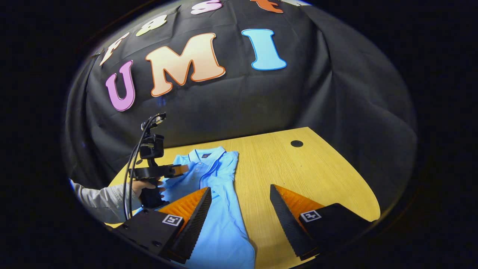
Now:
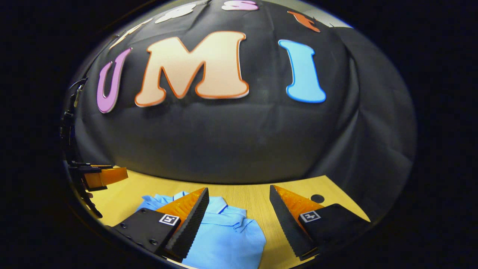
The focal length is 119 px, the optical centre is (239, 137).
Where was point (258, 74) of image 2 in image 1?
[230, 58]
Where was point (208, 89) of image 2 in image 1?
[198, 76]
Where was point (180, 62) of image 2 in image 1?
[175, 63]
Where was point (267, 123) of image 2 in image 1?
[242, 89]
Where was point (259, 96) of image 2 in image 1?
[233, 73]
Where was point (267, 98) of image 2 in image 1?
[238, 73]
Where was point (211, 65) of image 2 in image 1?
[196, 61]
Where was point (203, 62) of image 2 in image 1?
[191, 60]
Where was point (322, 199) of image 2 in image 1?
[300, 144]
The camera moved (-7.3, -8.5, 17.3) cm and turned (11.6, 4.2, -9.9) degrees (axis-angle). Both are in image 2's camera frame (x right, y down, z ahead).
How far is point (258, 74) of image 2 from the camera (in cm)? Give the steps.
Same point in image 1: (230, 58)
Lens distortion: too large to triangulate
Depth: about 30.5 cm
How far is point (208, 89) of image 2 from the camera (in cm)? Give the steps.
Same point in image 1: (198, 76)
Lens distortion: too large to triangulate
Depth: about 29.5 cm
